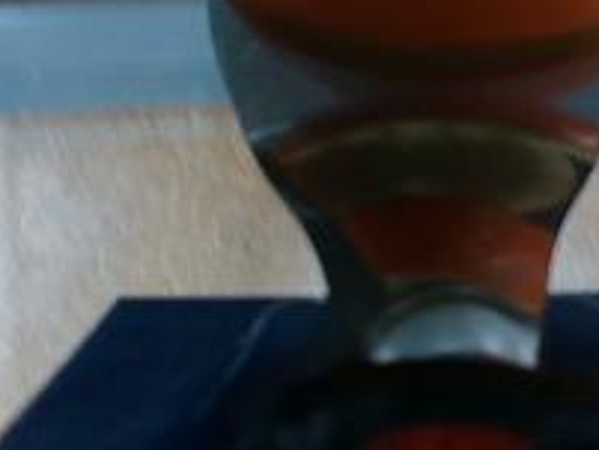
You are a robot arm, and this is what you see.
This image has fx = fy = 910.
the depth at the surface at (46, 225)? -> 10.7 inches
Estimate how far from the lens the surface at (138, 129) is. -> 10.7 inches
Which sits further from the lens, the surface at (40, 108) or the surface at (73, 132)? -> The surface at (73, 132)
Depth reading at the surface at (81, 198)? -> 10.7 inches
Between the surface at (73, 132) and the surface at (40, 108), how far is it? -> 2.6 inches
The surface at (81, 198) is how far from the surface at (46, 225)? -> 0.5 inches
